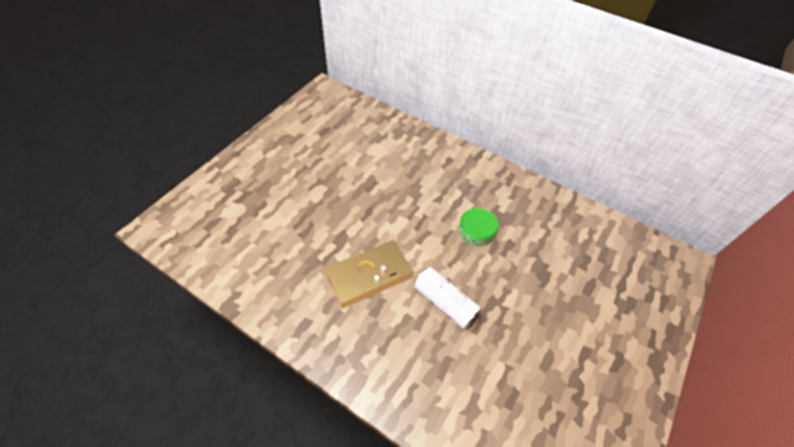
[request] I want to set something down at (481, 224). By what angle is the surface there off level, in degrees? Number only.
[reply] 0
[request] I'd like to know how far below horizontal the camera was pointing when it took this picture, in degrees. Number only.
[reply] 54
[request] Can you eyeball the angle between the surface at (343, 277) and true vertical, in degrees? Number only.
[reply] 90
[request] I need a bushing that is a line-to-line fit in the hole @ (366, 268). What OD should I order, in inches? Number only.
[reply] 1.4
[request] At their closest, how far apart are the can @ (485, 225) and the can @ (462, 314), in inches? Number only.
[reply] 4.6
